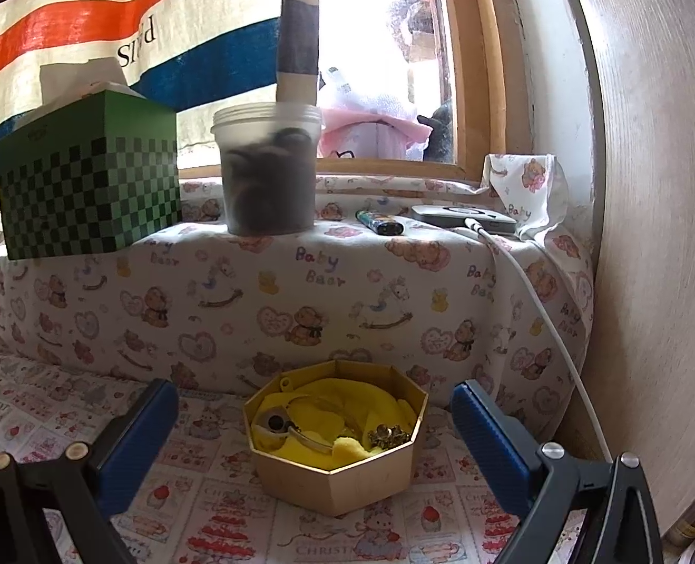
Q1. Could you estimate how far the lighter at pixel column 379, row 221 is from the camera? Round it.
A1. Roughly 10 in

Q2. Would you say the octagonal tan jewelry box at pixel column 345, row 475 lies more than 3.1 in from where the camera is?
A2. Yep

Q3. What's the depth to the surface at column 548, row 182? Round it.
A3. Roughly 10 in

